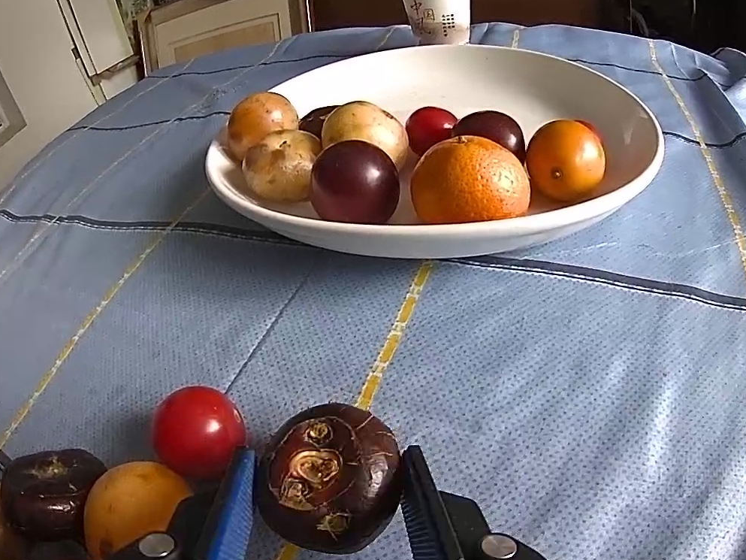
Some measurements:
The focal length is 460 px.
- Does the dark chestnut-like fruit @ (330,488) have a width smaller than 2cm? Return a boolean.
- False
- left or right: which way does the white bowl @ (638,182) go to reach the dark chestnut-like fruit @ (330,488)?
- Left.
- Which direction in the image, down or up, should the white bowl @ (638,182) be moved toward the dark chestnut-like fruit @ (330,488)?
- Down.
